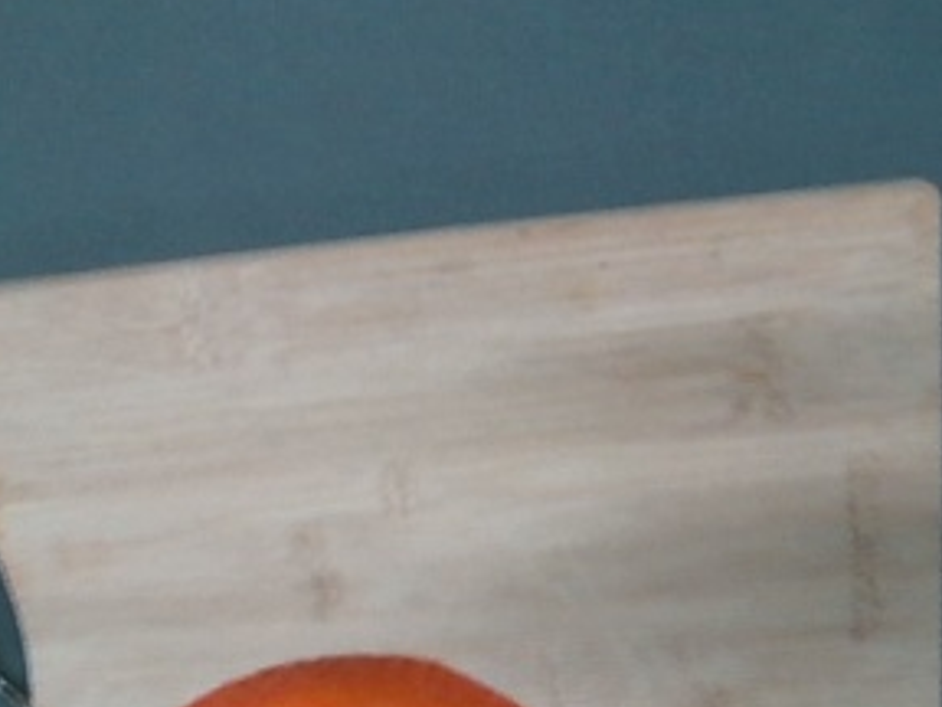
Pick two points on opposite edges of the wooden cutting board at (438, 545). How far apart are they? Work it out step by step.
True size ~ 32.4 cm
Edges: (6, 576), (939, 510)
Size in the image = sqrt((939 - 6)**2 + (576 - 510)**2) = 935 px
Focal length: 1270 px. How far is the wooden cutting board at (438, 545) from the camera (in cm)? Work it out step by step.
Depth = focal length * true size / size in the image = 1270 * 32.4 / 935 = 44.0 cm
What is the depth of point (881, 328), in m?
0.401
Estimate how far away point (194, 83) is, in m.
0.403
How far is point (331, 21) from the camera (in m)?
0.394
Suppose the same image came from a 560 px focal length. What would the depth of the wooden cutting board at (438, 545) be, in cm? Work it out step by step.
Depth = focal length * true size / size in the image = 560 * 32.4 / 935 = 19.4 cm
